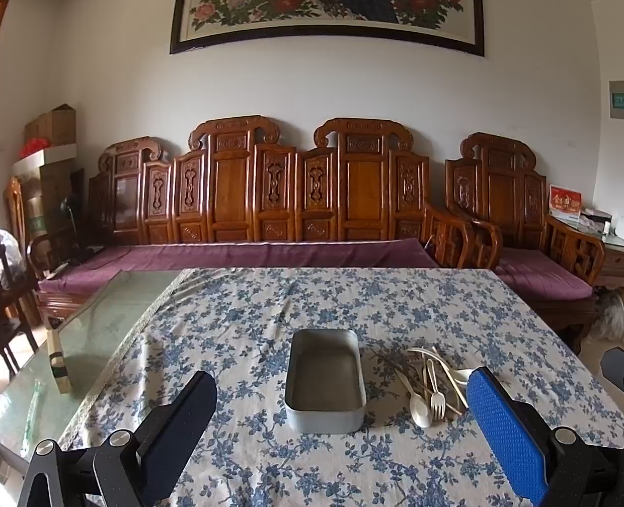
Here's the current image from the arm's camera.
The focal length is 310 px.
range to the floral-clothed table @ x=261, y=485 = 1.1 ft
the worktop @ x=342, y=496 depth estimate = 1.0 ft
estimated 3D distance, the point at x=143, y=188 to the metal tin @ x=324, y=381 = 5.4 ft
distance between the point at x=461, y=111 and the floral-clothed table @ x=261, y=485 = 6.0 ft
the metal tin @ x=324, y=381 depth estimate = 1.7 ft
depth of the point at x=266, y=116 = 5.1 ft
